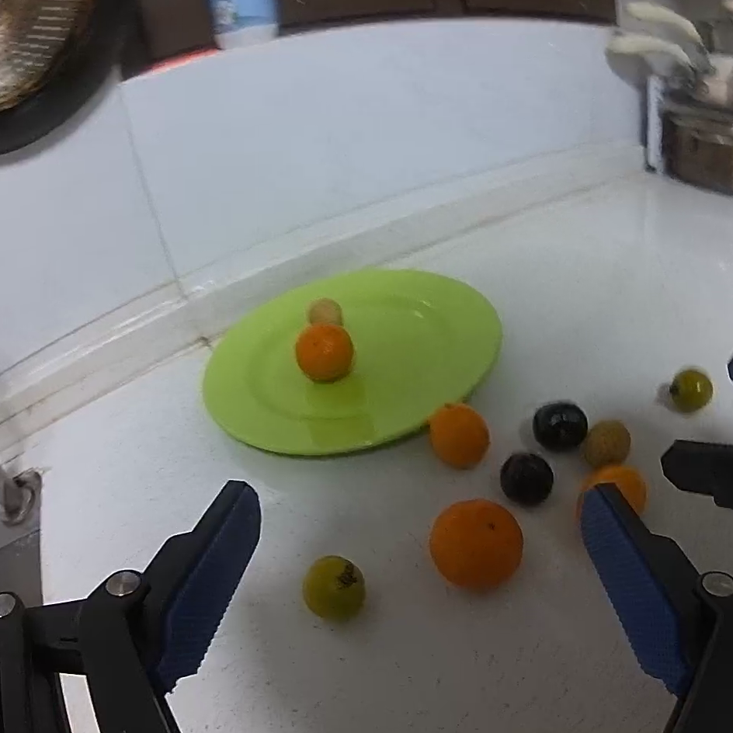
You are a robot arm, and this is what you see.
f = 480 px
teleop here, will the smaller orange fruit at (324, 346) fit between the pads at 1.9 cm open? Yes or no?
No
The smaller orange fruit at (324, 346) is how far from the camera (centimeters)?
30.7 cm
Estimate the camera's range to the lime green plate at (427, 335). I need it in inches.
13.9 in
